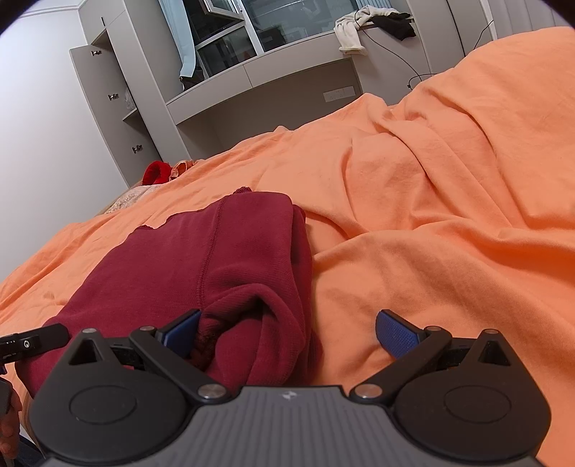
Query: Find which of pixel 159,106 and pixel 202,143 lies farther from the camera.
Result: pixel 202,143
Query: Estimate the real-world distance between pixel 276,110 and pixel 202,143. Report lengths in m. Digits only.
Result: 0.71
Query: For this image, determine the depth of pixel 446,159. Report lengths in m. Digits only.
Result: 0.22
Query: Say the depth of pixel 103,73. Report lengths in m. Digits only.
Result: 1.56
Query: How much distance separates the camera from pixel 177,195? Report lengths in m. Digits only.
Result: 0.53
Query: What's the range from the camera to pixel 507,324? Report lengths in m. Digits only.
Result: 0.11
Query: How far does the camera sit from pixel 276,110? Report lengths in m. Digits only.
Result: 2.10
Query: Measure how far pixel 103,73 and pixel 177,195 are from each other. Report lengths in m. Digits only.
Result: 2.36
